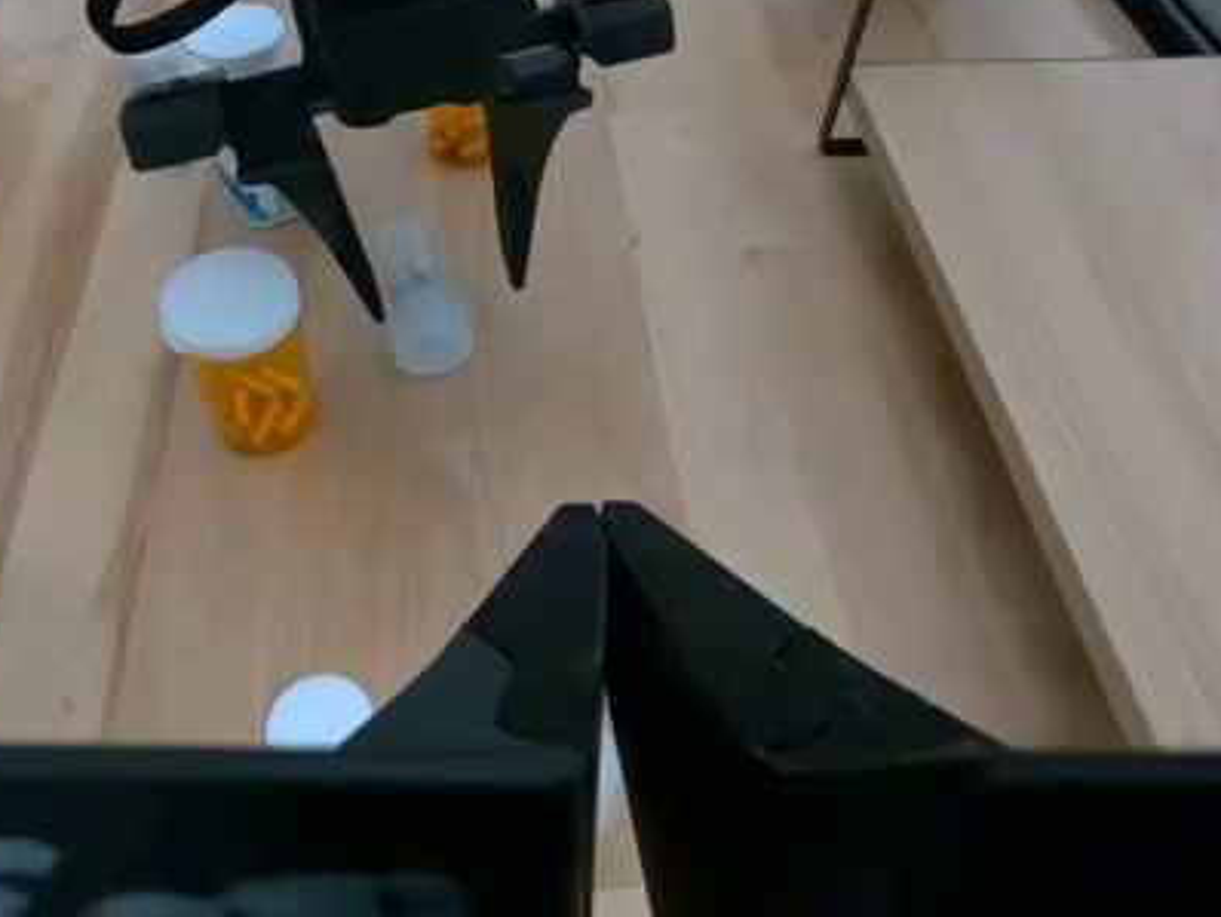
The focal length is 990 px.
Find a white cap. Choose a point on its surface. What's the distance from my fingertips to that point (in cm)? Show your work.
Where the fingertips would meet: at (594, 536), depth ≈ 10.9 cm
White cap: at (231, 302), depth ≈ 32.5 cm
Forward = object depth − fingertip depth = 32.5 − 10.9 = 21.6 cm
Right of the fingertips ≈ -9.8 cm
Down from the fingertips ≈ -4.0 cm
Total distance = √(forward² + right² + down²) = √(21.6² + (-9.8)² + (-4.0)²) = 24.1 cm
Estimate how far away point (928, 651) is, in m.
0.318
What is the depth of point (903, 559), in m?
0.338
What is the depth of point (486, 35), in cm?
27.4
